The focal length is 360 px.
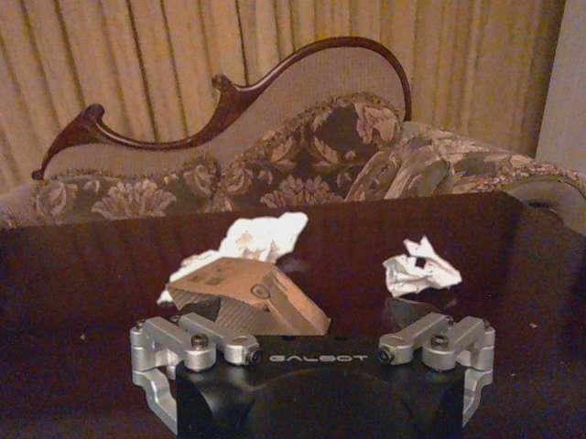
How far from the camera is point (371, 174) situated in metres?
1.041

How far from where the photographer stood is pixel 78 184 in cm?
137.1

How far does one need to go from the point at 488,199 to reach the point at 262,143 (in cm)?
103.5

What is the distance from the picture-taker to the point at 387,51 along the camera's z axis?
1.499 metres

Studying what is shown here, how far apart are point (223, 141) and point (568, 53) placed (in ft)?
5.160

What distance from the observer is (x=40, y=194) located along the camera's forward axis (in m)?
1.375

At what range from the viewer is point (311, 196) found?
1.346 meters

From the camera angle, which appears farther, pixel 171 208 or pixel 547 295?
pixel 171 208

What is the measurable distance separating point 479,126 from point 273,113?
1384 millimetres

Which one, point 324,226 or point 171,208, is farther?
point 171,208

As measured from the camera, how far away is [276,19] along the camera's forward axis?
6.141 ft

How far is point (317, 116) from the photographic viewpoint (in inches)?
51.96

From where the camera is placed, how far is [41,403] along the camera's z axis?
21.5 centimetres

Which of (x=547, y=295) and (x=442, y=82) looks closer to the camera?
(x=547, y=295)

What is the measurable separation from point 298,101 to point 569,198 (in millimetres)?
996

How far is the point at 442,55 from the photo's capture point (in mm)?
2003

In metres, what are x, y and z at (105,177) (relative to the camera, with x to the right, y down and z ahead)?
(-0.723, -0.175, 1.407)

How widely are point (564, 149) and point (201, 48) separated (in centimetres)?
186.6

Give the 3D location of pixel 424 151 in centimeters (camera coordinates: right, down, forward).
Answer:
(36.0, -18.9, 95.1)

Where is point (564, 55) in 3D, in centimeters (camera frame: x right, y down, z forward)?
(124.1, -75.3, 160.3)

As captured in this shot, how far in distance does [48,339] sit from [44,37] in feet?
7.314

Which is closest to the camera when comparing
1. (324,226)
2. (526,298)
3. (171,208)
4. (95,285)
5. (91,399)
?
(91,399)

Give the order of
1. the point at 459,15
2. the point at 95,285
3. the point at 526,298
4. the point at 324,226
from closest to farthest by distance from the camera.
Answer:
the point at 526,298 < the point at 95,285 < the point at 324,226 < the point at 459,15
